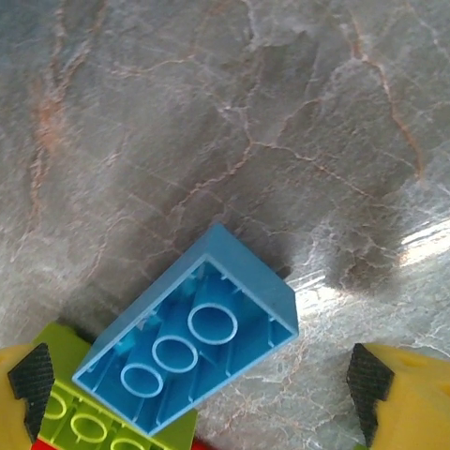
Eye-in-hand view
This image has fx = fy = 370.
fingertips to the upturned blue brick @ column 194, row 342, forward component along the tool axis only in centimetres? I'd say 0.7 cm.
